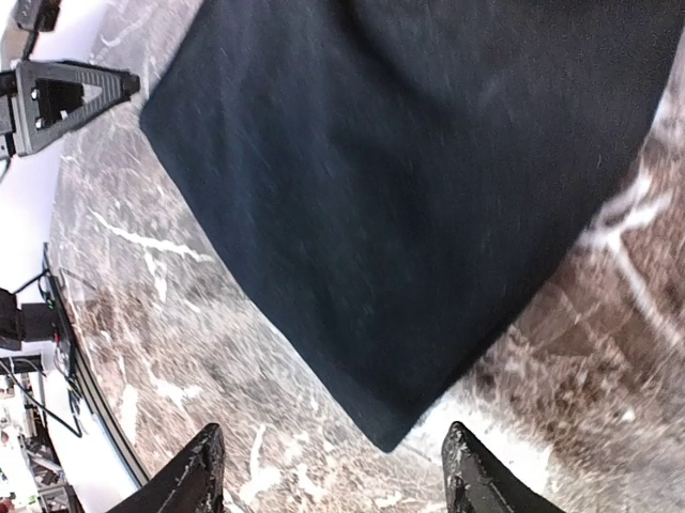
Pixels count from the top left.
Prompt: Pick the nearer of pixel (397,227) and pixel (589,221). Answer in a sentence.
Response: Between pixel (589,221) and pixel (397,227), the nearer to the camera turns out to be pixel (589,221).

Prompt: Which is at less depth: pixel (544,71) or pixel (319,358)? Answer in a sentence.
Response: Between pixel (544,71) and pixel (319,358), the one closer to the camera is pixel (544,71).

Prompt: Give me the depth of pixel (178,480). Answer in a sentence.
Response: Pixel (178,480) is at a depth of 6.3 centimeters.

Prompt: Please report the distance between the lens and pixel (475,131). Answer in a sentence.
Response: In camera coordinates, pixel (475,131) has a depth of 11.3 centimeters.

